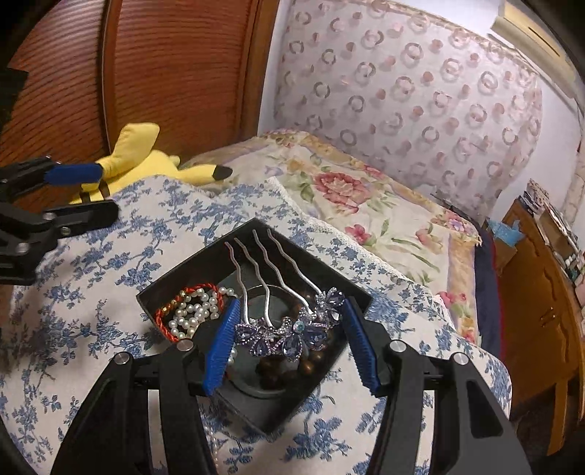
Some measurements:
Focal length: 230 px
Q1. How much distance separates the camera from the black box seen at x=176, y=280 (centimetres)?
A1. 15.8

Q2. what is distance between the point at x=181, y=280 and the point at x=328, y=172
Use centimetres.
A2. 101.6

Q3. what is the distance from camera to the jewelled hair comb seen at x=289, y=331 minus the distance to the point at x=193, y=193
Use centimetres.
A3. -20.1

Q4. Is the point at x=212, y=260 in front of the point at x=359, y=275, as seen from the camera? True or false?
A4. true

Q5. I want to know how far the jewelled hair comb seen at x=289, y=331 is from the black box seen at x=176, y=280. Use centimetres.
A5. 10.2

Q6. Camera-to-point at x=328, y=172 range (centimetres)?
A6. 106.0

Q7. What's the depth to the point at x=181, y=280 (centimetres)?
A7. 16.4

